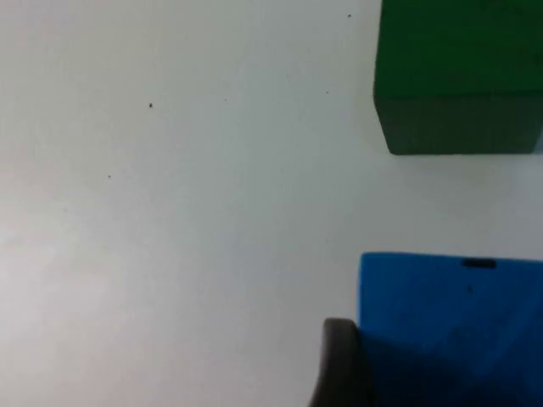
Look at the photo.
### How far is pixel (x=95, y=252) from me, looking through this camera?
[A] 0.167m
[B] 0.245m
B

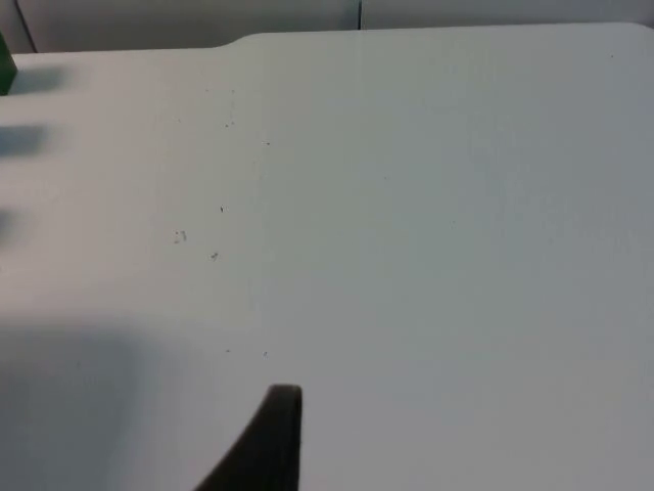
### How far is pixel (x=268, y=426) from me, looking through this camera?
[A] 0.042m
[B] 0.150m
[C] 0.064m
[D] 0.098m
D

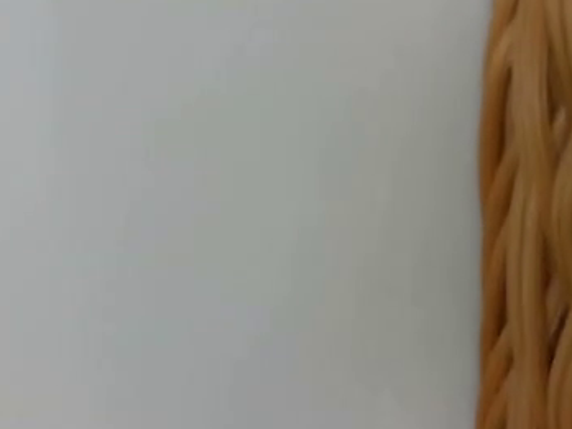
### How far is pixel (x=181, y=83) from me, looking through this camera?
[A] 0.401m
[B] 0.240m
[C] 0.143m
C

